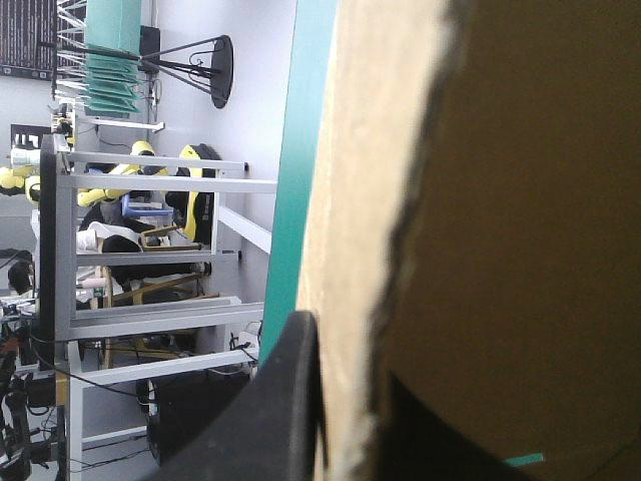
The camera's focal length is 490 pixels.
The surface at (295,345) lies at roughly 0.3 ft from the camera.
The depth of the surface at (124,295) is 12.1 ft.
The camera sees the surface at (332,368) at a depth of 0.3 ft.
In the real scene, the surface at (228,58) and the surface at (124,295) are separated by 6.3 ft, point to point.
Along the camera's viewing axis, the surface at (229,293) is 12.4 ft out.
